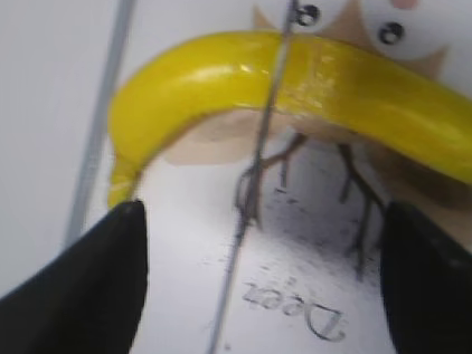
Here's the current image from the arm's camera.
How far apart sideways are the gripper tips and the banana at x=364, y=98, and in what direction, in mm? right: 41
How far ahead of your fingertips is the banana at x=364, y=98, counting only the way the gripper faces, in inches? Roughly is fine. 4
